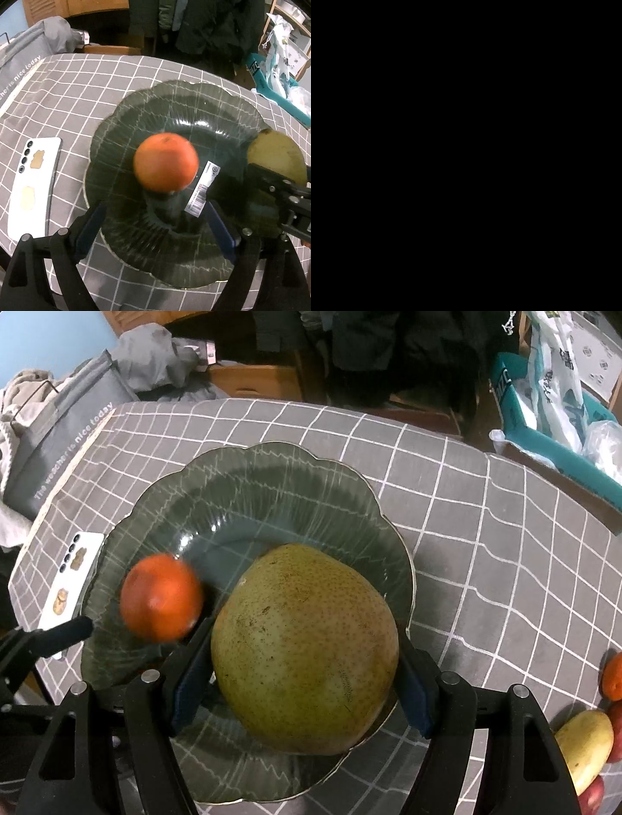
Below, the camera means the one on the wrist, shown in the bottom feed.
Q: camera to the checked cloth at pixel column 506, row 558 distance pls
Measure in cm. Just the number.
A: 14.8
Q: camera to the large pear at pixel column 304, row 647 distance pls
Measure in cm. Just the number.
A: 7.1
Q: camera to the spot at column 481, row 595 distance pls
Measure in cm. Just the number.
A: 14.2
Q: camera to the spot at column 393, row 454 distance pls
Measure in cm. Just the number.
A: 19.9
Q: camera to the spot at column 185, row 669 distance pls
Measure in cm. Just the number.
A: 7.5
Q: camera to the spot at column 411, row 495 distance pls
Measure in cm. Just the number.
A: 19.0
